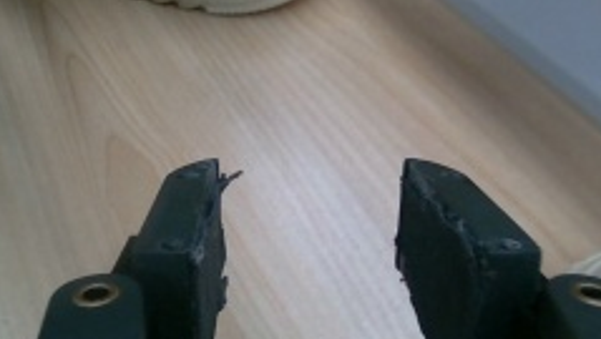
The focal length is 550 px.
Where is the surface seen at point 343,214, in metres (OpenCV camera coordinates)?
(0.016, 0.018, 0.216)

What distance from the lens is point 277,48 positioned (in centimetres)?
26.4

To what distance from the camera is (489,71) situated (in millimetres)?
256

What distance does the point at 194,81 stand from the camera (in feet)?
0.832

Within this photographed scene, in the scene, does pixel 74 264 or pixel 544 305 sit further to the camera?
pixel 74 264

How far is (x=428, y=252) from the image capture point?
89 millimetres

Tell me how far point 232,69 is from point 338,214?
91 millimetres

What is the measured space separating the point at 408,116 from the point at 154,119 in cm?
11.2

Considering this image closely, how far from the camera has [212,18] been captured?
276mm

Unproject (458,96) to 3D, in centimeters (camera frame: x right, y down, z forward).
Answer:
(7.0, -3.2, 24.8)

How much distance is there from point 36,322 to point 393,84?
0.582ft

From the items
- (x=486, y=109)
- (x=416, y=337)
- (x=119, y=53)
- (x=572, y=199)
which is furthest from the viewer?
(x=119, y=53)

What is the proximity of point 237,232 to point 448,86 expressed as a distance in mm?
117

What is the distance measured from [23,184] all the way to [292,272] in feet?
0.395

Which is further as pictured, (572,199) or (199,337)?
(572,199)

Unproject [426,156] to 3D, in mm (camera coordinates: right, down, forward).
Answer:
(52, -5, 231)

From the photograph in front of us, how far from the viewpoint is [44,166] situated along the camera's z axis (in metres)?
0.229

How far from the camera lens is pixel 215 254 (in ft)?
0.279

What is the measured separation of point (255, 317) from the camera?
0.634 ft

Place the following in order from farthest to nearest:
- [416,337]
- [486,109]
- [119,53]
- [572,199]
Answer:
[119,53], [486,109], [572,199], [416,337]

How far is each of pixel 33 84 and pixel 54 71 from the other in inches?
0.44

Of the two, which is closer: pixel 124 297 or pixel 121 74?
pixel 124 297

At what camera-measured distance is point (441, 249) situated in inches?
3.35
